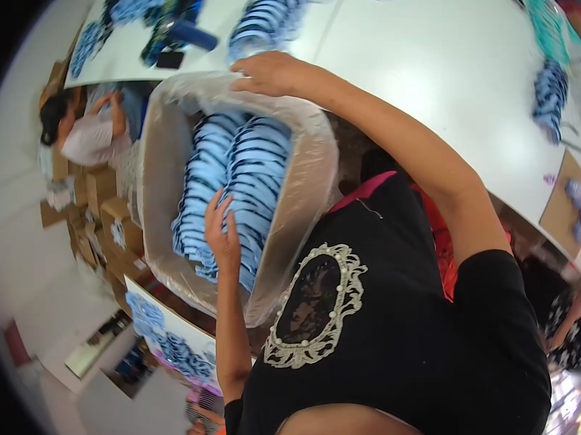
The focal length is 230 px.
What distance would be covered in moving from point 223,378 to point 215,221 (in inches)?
12.99

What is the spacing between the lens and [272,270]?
1.602 feet

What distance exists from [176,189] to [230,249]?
339 mm

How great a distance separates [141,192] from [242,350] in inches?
18.03

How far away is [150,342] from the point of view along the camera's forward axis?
61.80 inches

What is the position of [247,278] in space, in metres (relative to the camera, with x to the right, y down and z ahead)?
(-0.129, 0.177, 0.629)

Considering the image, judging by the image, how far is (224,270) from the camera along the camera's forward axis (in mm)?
437

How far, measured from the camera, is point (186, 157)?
0.587m

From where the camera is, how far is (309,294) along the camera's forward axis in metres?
0.322

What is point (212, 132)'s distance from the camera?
53.8cm

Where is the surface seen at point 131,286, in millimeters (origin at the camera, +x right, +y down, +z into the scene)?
(-1201, 500, 1304)

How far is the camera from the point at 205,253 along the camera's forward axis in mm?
637

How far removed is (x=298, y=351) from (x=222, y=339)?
260 millimetres

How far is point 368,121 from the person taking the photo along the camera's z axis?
229mm

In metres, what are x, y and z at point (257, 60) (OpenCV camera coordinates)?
(-0.052, -0.216, 0.252)

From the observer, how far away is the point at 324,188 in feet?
1.543
